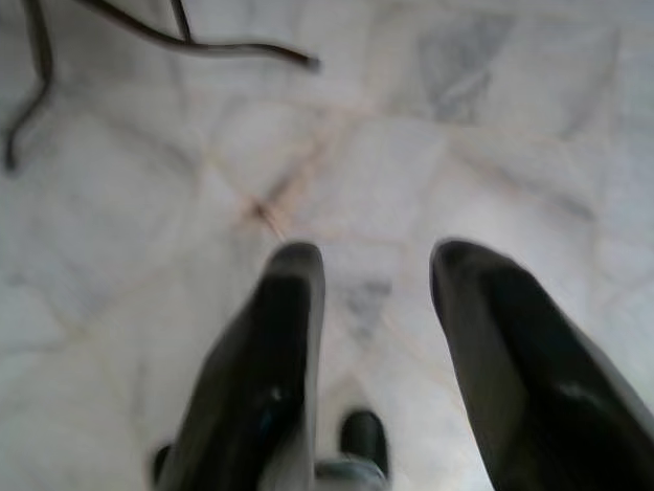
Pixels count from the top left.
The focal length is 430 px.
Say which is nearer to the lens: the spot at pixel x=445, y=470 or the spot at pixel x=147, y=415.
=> the spot at pixel x=445, y=470
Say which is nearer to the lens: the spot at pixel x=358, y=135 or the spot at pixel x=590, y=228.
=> the spot at pixel x=590, y=228
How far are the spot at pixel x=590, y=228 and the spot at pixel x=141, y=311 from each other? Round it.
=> approx. 80 centimetres
